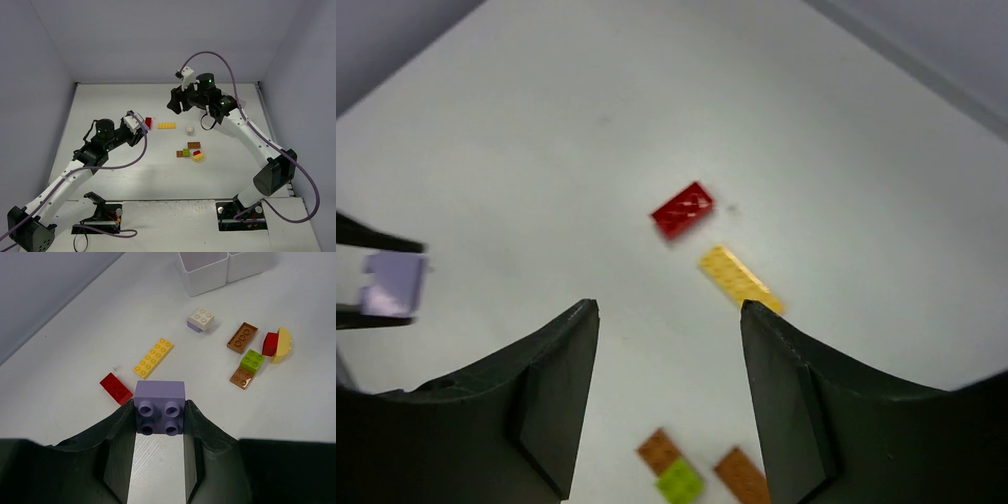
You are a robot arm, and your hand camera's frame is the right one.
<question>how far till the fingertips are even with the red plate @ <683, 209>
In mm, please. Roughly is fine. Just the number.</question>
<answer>238</answer>
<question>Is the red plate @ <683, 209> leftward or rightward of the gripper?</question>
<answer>right</answer>
